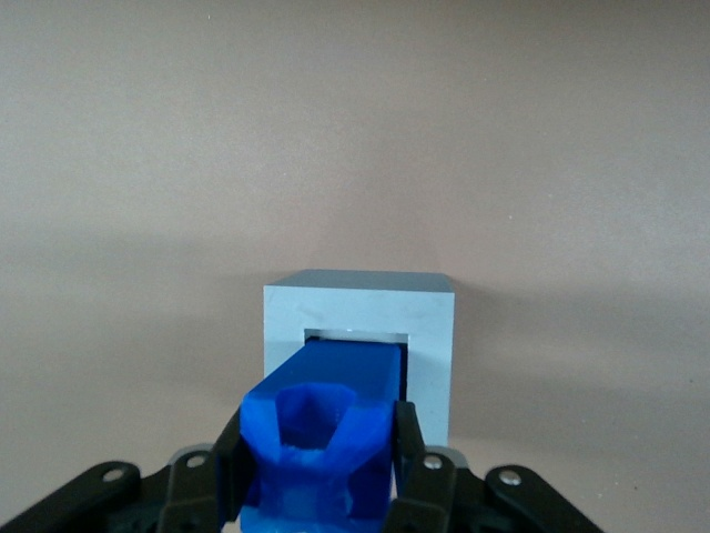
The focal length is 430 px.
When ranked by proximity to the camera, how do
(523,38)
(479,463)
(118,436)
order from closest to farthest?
(523,38) < (479,463) < (118,436)

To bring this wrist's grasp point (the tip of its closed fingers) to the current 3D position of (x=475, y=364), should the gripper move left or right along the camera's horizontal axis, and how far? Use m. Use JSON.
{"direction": "right", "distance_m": 0.084}

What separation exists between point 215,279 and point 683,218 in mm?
296

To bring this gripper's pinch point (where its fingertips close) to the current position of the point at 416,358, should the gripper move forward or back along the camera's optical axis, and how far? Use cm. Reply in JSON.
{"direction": "forward", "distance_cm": 4.2}

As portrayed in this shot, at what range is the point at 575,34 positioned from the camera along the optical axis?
248mm

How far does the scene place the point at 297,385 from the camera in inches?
5.44

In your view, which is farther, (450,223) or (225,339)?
(225,339)

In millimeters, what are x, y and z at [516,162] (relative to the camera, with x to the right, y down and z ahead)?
(95, -64, 260)

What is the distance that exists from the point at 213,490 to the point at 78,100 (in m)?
0.296

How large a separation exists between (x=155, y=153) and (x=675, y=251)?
334mm

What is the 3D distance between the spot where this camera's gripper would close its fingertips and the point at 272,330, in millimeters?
63

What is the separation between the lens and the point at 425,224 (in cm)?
27.0

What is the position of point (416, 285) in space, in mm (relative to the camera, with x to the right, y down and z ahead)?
(28, 9, 216)

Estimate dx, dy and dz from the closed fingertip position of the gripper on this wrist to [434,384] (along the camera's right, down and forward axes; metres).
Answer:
(0.044, 0.001, 0.042)

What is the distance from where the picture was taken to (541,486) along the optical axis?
0.098 meters

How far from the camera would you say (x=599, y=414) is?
271 mm

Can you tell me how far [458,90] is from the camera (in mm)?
259

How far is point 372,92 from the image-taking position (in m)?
0.264

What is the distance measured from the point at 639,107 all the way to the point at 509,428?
212 millimetres

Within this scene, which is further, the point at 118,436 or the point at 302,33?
the point at 118,436

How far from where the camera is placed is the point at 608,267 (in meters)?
0.260

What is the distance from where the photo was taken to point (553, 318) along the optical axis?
0.267m

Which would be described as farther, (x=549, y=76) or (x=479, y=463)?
(x=479, y=463)

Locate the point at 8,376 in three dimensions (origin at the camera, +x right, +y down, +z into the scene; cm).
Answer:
(-26.2, 8.2, 31.5)

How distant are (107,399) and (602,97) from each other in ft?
1.267

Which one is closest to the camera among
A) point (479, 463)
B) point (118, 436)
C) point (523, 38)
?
point (523, 38)

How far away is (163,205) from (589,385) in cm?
30.2
